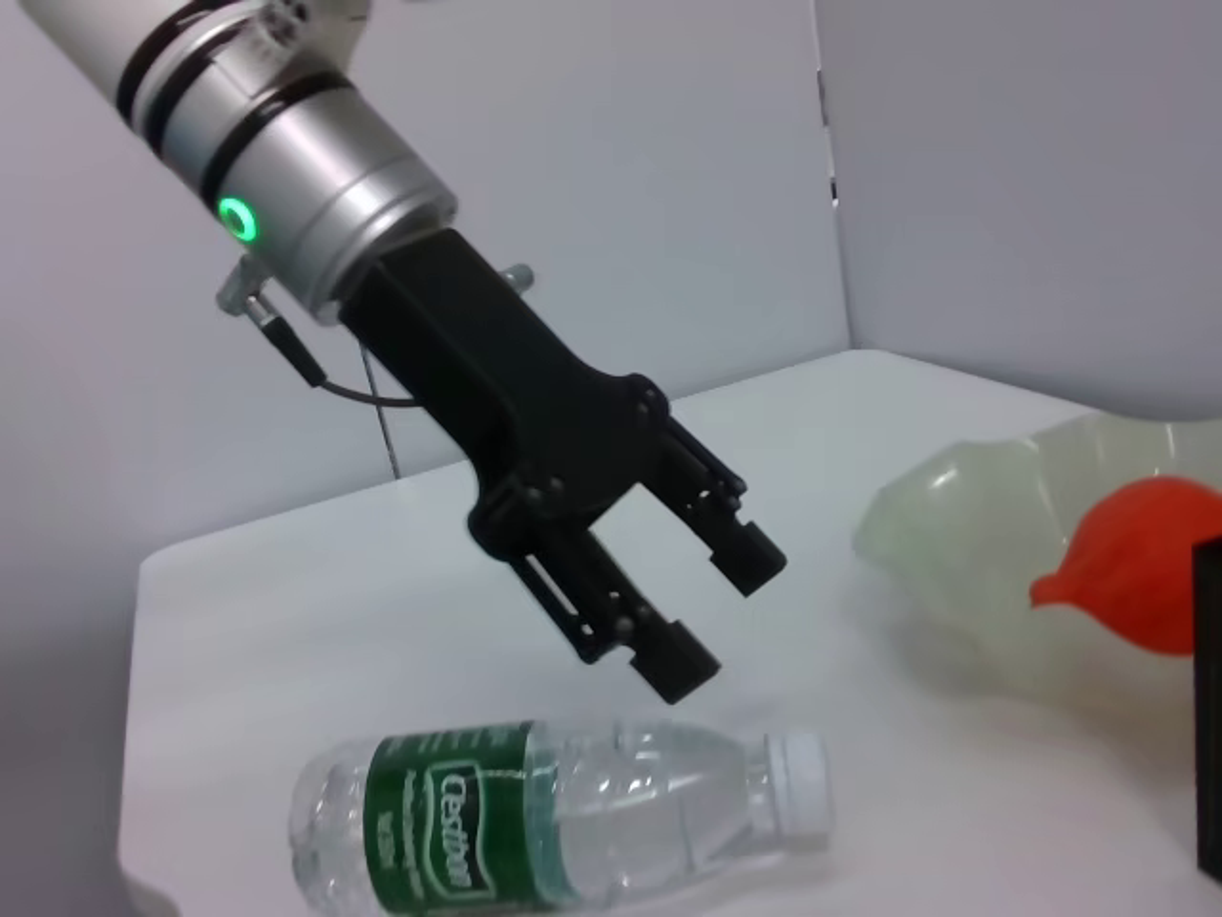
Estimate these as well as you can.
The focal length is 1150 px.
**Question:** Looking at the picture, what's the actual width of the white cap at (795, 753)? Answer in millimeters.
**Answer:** My estimate is 19 mm.

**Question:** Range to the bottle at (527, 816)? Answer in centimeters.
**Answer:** Somewhere near 35.9 cm.

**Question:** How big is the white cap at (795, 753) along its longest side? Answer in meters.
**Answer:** 0.035 m.

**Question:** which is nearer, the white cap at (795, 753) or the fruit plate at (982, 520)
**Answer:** The closer one is the white cap.

